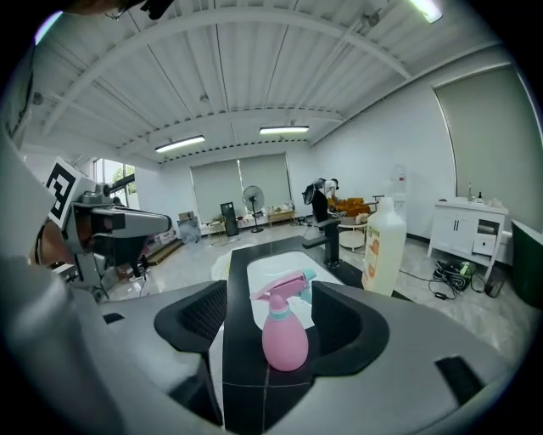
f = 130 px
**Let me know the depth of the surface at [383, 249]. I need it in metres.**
The depth is 0.217 metres.

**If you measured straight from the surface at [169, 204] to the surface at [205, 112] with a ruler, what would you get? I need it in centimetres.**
The distance is about 308.1 centimetres.

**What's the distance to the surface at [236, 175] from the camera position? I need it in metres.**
I'd say 3.841 metres.

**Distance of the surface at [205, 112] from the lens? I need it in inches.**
Somewhere near 69.6 inches.

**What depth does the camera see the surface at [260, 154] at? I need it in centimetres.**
It's 382.8 centimetres away.

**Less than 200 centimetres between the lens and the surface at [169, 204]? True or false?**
false

